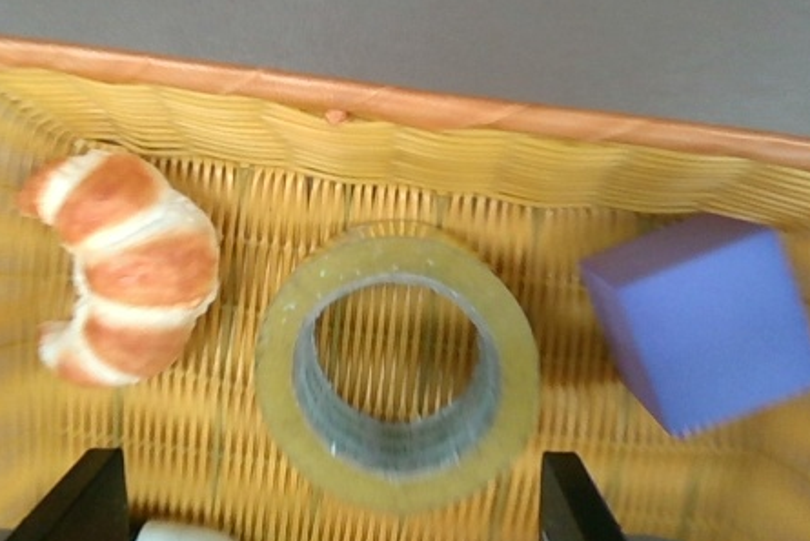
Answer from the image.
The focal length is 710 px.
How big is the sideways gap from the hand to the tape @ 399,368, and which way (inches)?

Right by 0.8 in

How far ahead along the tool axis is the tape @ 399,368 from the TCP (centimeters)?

~16.2 cm

